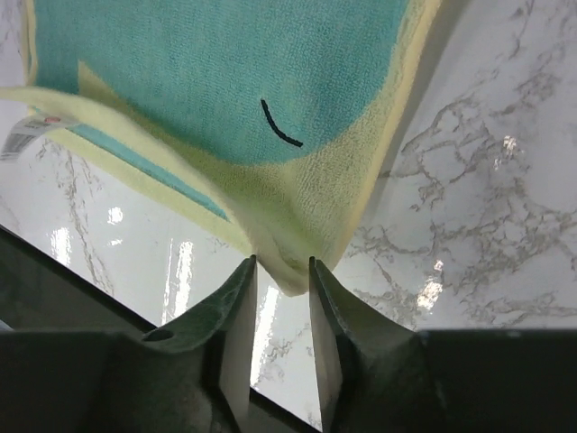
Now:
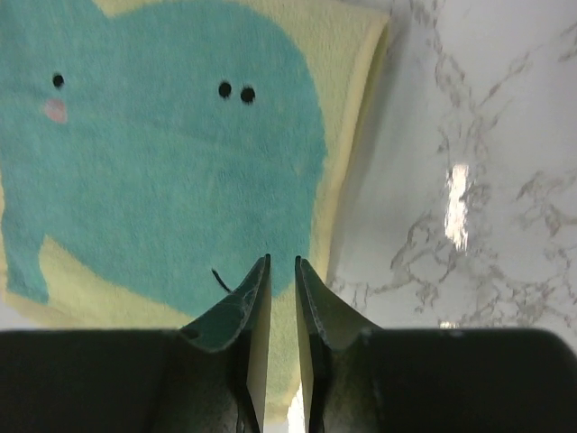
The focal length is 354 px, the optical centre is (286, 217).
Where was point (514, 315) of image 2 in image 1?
[517, 241]
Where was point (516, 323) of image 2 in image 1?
[514, 249]
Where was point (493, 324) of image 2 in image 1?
[490, 244]
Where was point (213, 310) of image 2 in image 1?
on the gripper
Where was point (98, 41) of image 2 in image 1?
out of view
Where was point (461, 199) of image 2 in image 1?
[516, 88]
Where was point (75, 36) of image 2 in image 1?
out of view
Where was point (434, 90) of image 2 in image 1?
out of view
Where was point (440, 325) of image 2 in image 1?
[432, 232]
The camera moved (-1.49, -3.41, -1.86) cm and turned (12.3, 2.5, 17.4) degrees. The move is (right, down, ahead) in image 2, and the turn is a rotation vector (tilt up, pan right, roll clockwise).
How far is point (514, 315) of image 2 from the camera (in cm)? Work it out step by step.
Same point in image 1: (517, 241)
Lens distortion: small
Without the rotation = (517, 241) rotated by (-12.3, -2.5, -17.4) degrees = (507, 248)
Parallax in y = 248 - 315 = -67 px
Pixels from centre = 248 - 217 = 31 px
Depth = (focal length × move down - pixels from centre × move ahead) / parallax = (354 × (-3.41) - 31 × (-1.86)) / (-67) = (-1207.14 - (-57.66)) / (-67) = -1149.48 / (-67) = 17.2 cm
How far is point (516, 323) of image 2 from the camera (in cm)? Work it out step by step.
Same point in image 1: (514, 249)
Lens distortion: small
Without the rotation = (514, 249) rotated by (-12.3, -2.5, -17.4) degrees = (508, 257)
Parallax in y = 257 - 323 = -66 px
Pixels from centre = 257 - 217 = 40 px
Depth = (focal length × move down - pixels from centre × move ahead) / parallax = (354 × (-3.41) - 40 × (-1.86)) / (-66) = (-1207.14 - (-74.4)) / (-66) = -1132.74 / (-66) = 17.2 cm
